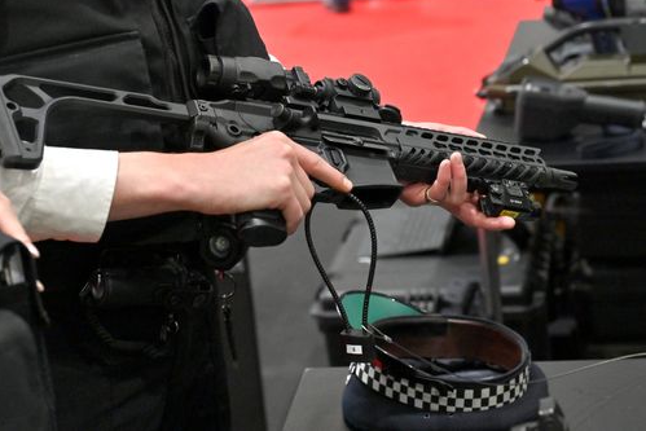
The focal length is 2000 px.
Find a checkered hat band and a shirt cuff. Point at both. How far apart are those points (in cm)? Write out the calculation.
Checkered hat band: at (438, 395), depth ≈ 232.4 cm
Shirt cuff: at (73, 194), depth ≈ 220.9 cm
Difference in the image plane ≈ 47.6 cm
Depth difference = 232.4 - 220.9 = 11.5 cm
Straight-line distance = sqrt(difference in the image plane^2 + depth difference^2) = sqrt(47.6^2 + 11.5^2) = 49.0 cm
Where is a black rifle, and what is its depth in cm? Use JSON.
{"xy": [289, 113], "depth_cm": 242.3}
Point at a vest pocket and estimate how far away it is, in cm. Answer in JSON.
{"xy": [84, 62], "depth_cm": 233.4}
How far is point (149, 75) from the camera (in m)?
2.381
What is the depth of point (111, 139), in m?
2.362
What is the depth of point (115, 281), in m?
2.356
